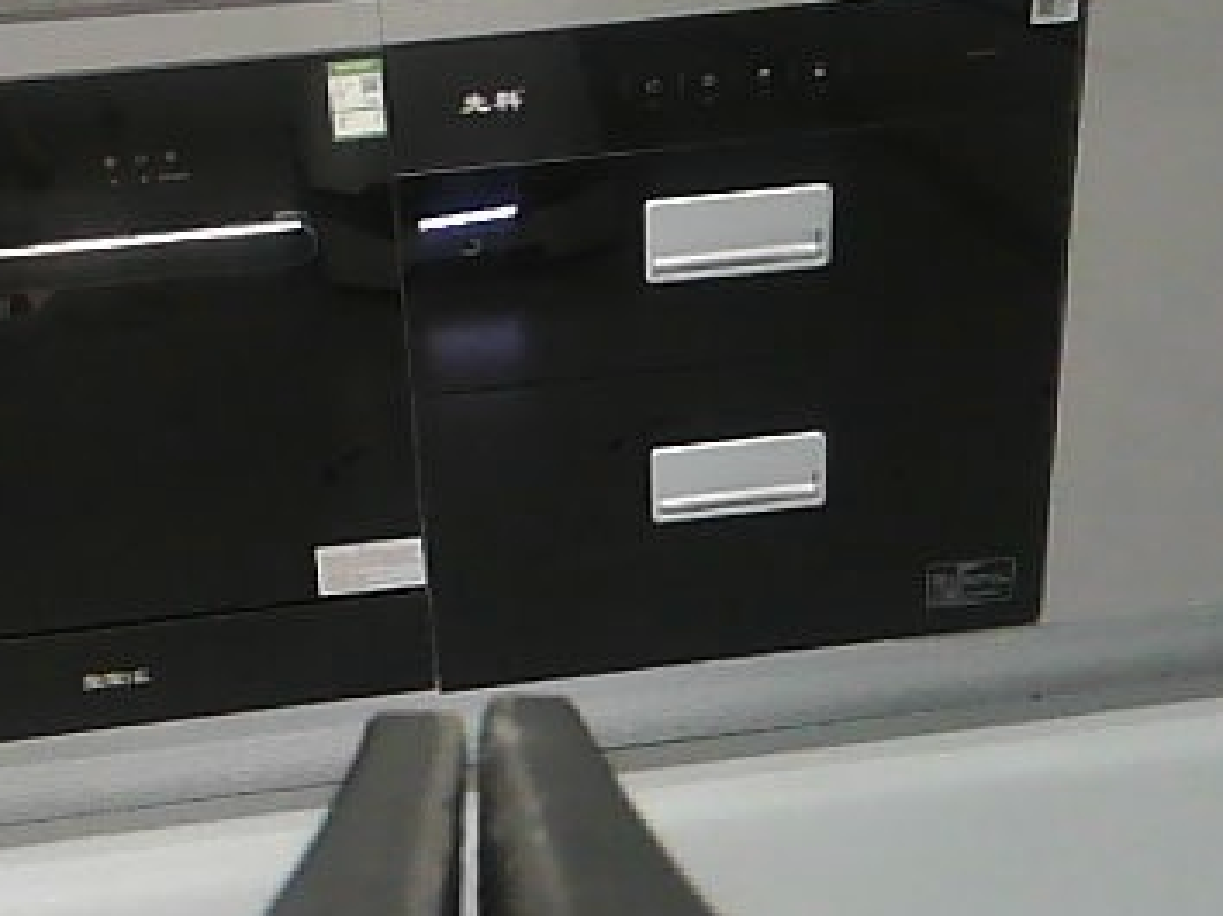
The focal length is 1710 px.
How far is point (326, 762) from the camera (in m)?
1.665
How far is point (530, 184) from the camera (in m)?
1.446
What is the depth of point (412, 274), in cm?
146.5
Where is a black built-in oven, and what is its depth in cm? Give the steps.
Pixel: (741, 260)
Edge pixels: (414, 367), (1060, 305)
Size in pixels = √((1060 - 414)² + (367 - 305)²) = 649 px
Physical size ≈ 58.2 cm
Distance = focal length · physical size / size in pixels = 1710 · 58.2 / 649 = 153.3 cm
